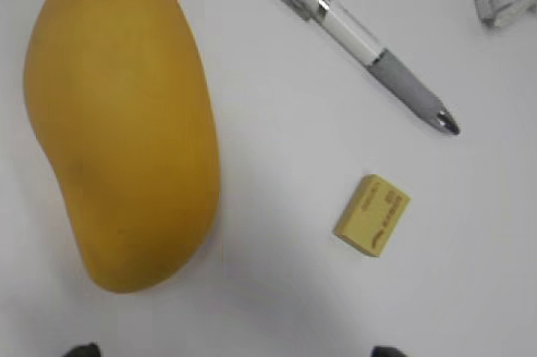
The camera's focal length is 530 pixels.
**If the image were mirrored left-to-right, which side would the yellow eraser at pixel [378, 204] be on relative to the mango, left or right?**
Left

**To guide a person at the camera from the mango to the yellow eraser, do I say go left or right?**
Right

